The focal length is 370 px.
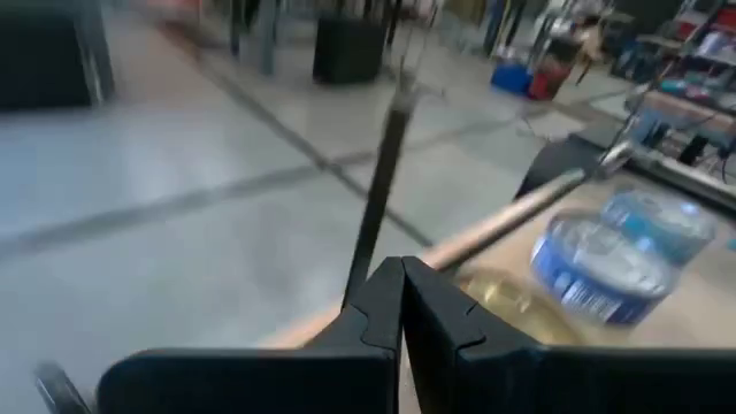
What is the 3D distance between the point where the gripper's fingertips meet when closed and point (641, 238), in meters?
0.25

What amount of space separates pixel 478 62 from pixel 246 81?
327.1 cm

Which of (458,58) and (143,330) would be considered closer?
(143,330)

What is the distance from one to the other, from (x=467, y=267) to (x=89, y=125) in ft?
7.90

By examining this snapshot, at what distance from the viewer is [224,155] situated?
201.7cm

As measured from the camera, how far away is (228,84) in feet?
9.41

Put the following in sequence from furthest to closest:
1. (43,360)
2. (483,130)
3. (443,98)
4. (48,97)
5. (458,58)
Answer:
(458,58)
(443,98)
(483,130)
(48,97)
(43,360)

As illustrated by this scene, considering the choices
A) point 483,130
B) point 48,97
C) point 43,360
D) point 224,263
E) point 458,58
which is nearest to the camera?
point 43,360

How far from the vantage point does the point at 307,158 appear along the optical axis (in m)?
2.19

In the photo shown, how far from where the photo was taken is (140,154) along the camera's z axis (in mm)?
1878

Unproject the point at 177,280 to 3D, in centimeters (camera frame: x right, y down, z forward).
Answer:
(-67.2, 24.3, 129.2)

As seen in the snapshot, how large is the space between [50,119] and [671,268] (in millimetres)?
2644

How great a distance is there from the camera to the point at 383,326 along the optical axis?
0.212 feet

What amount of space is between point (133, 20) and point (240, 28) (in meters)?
1.21

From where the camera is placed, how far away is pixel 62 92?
203.5cm

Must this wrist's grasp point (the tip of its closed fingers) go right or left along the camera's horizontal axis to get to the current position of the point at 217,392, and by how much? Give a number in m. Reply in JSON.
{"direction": "left", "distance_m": 0.025}

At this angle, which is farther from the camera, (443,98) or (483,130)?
(443,98)

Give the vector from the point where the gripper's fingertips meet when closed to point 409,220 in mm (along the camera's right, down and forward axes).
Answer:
(184, 29, 1725)

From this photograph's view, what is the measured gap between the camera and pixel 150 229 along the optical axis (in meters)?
1.47

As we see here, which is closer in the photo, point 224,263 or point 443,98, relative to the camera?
point 224,263

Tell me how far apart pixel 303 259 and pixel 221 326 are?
0.41 metres

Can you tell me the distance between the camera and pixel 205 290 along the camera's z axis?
1276 mm

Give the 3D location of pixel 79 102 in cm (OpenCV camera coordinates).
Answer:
(-167.8, -62.1, 212.8)

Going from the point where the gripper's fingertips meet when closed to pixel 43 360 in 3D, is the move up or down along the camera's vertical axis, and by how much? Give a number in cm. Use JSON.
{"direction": "down", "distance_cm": 38.4}

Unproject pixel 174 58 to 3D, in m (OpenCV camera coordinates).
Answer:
(-1.638, -1.272, 3.084)

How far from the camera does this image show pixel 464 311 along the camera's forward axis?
71 millimetres

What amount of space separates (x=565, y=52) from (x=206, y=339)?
4321 millimetres
